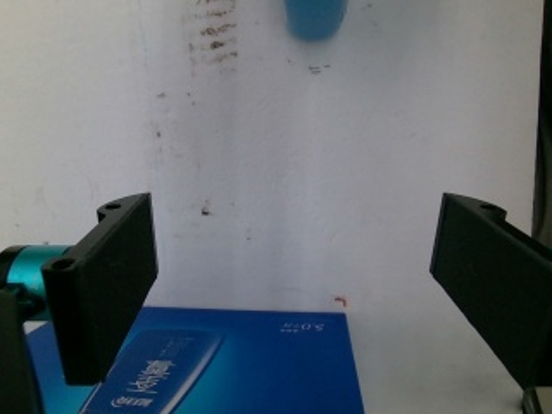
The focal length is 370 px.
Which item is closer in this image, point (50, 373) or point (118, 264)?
point (118, 264)

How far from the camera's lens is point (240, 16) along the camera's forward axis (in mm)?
293

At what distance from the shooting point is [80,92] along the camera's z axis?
1.021 ft

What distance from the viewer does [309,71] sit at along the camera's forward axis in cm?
29.4

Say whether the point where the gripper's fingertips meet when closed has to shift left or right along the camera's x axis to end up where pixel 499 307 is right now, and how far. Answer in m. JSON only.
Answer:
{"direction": "right", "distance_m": 0.041}

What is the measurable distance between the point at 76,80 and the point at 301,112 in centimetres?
19.3

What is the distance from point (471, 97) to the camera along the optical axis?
287mm

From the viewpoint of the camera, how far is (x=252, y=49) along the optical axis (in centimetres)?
29.5

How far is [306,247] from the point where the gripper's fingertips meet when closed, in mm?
201

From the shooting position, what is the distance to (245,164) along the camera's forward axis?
12.08 inches

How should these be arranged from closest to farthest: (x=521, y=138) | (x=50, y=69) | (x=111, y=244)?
(x=111, y=244)
(x=521, y=138)
(x=50, y=69)

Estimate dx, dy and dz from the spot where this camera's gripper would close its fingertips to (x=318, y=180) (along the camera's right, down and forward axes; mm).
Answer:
(28, -28, 191)

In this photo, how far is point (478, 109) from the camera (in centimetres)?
28.8

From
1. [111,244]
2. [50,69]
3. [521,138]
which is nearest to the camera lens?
[111,244]

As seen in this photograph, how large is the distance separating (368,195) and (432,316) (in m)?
0.112

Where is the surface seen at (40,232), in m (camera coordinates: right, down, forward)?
(-0.216, 0.023, 0.331)

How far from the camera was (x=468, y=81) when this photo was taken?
0.286 m

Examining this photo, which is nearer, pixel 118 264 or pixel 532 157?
pixel 118 264

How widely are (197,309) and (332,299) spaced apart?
116mm

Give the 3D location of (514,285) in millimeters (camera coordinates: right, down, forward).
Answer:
(47, 16, 76)

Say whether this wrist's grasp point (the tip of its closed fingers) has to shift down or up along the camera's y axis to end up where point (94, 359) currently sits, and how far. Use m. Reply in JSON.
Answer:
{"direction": "down", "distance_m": 0.024}

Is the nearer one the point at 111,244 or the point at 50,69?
the point at 111,244

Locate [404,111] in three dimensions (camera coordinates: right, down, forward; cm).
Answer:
(9.9, -7.4, 29.2)

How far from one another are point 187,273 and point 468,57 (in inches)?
11.09

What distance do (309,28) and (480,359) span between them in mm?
299

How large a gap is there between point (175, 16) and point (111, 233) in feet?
0.894

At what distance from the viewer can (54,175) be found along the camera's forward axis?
1.059 feet
